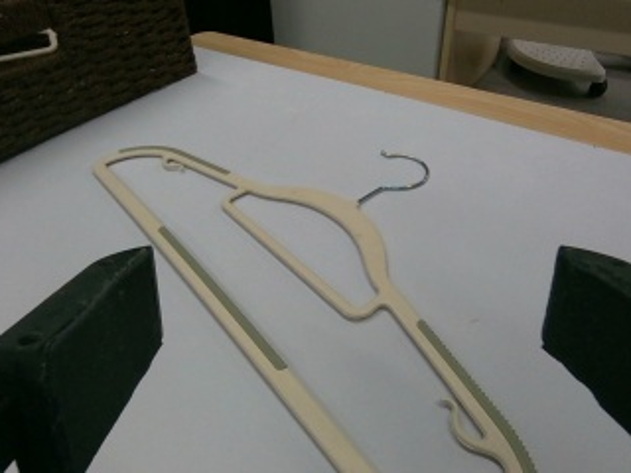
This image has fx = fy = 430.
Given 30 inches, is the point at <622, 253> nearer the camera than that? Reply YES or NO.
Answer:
YES.
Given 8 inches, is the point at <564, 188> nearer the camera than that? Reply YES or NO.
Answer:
NO.
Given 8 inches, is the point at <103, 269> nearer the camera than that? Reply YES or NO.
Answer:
YES.
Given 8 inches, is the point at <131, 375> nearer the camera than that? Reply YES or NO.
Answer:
YES.
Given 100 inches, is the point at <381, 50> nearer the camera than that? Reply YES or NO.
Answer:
YES.
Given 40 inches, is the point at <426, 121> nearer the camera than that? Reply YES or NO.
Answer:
YES.
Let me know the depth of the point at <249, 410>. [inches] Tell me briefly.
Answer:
Somewhere near 8.3 inches.
